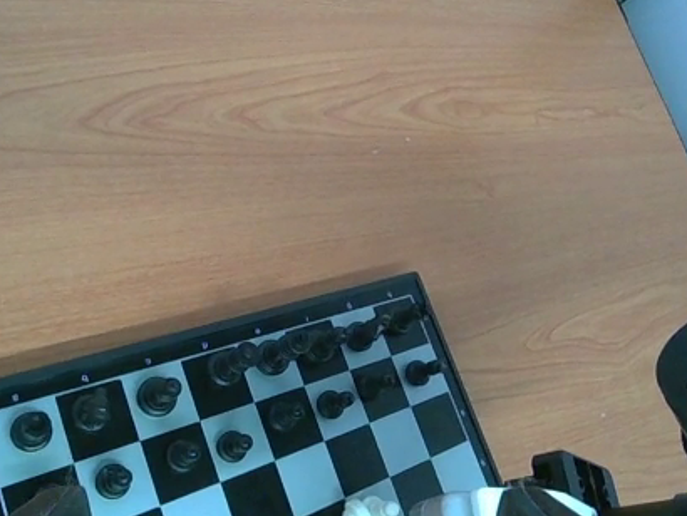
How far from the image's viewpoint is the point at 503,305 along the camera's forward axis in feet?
1.578

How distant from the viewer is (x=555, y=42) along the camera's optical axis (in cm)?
64.8

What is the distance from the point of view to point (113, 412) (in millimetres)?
298

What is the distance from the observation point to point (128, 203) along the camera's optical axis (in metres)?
0.360

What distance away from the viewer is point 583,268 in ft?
1.785

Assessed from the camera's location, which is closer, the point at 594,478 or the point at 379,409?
the point at 594,478

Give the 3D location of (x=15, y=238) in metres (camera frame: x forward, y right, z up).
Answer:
(0.321, -0.167, 0.010)

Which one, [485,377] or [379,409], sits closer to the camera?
[379,409]

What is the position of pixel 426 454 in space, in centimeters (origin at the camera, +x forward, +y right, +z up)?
(38.0, 4.8, -11.5)

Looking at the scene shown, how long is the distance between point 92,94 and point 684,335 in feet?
1.053

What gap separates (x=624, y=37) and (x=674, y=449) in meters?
0.431

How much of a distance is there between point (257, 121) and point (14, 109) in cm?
14.7

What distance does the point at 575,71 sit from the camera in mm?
648

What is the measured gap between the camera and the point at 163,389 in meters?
0.301

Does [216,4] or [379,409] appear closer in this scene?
[379,409]

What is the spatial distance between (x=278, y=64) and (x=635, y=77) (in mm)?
423

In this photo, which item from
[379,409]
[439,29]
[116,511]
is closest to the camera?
[116,511]

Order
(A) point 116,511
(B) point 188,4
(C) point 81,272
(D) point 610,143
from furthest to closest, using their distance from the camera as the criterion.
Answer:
(D) point 610,143
(B) point 188,4
(C) point 81,272
(A) point 116,511

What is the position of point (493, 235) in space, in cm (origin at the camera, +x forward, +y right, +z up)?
(50.3, 11.1, 1.6)

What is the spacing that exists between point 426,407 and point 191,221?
17.7cm

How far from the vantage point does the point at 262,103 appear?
436mm

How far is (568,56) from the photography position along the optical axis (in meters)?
0.652

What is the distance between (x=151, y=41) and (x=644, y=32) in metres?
0.622
